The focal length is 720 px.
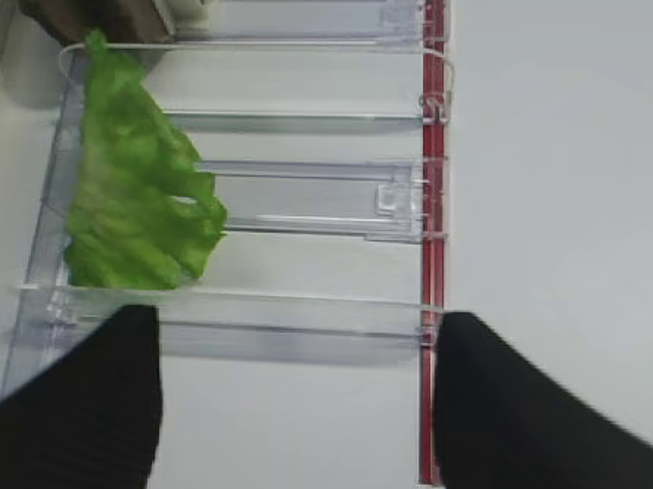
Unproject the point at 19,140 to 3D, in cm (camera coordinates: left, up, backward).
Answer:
(15.4, 5.2, -35.7)

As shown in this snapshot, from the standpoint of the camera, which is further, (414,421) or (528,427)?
(414,421)

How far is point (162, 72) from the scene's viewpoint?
36.3 centimetres

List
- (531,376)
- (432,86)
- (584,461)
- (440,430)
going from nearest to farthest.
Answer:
(584,461) → (531,376) → (440,430) → (432,86)

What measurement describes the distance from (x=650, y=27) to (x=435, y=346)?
0.190 meters

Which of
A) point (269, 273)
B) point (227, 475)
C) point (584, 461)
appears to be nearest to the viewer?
point (584, 461)

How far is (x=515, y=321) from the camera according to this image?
310mm

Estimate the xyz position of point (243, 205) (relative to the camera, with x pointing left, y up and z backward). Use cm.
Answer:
(3.9, 1.8, -33.6)

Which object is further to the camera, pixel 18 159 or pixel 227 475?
pixel 18 159

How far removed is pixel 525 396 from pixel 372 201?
0.800 ft

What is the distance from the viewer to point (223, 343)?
317 millimetres

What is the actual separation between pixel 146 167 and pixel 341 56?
13.5 centimetres

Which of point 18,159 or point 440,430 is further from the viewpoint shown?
point 18,159

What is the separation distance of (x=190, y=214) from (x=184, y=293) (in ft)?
0.205

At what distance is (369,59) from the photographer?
1.167ft

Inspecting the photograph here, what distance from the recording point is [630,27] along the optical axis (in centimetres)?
35.1

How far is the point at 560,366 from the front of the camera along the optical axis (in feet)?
0.995

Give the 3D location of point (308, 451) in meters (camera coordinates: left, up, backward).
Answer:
(0.007, -0.084, -0.301)

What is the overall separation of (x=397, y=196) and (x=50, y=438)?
0.265m

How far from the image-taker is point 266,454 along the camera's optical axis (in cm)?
30.2

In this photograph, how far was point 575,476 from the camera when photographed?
7.3 centimetres

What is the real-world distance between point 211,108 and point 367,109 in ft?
0.256

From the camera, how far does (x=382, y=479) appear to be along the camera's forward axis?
0.295 m
